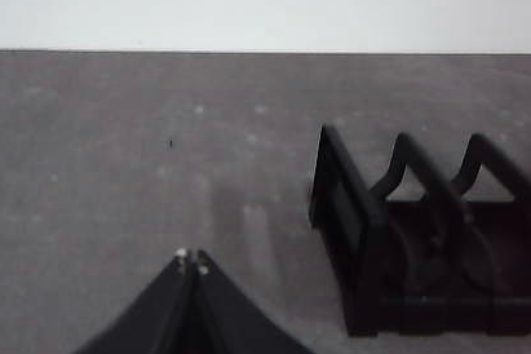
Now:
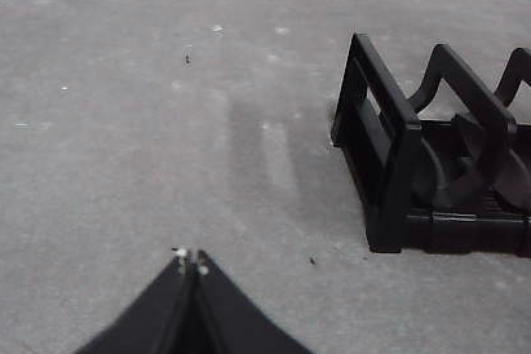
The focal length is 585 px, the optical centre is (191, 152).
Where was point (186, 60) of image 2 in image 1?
[170, 144]
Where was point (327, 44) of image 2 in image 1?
[304, 122]
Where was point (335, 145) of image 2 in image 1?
[313, 226]
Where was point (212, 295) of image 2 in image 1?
on the gripper
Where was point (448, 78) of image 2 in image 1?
[411, 164]
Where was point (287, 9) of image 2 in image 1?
[265, 88]
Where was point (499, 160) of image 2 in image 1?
[461, 244]
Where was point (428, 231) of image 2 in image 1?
[400, 313]
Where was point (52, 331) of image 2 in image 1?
out of view
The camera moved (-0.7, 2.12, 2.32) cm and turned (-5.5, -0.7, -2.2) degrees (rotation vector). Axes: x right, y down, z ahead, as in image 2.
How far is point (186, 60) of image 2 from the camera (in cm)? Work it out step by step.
Same point in image 1: (170, 144)
Lens distortion: small
Without the rotation = (170, 144) rotated by (5.5, 0.7, 2.2) degrees = (178, 87)
Disparity in y = 87 - 60 = 27 px
Pixels from centre = 87 - 152 = -65 px
Depth = (focal length · move down - pixels from centre · move ahead) / disparity = (585 · 2.12 - (-65) · 2.32) / 27 = (1240.2 - (-150.8)) / 27 = 1391 / 27 = 51.5 cm
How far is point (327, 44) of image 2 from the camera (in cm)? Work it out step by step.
Same point in image 1: (304, 122)
Lens distortion: small
Without the rotation = (304, 122) rotated by (5.5, 0.7, 2.2) degrees = (315, 70)
Disparity in y = 70 - 44 = 26 px
Pixels from centre = 70 - 152 = -82 px
Depth = (focal length · move down - pixels from centre · move ahead) / disparity = (585 · 2.12 - (-82) · 2.32) / 26 = (1240.2 - (-190.24)) / 26 = 1430.44 / 26 = 55.0 cm
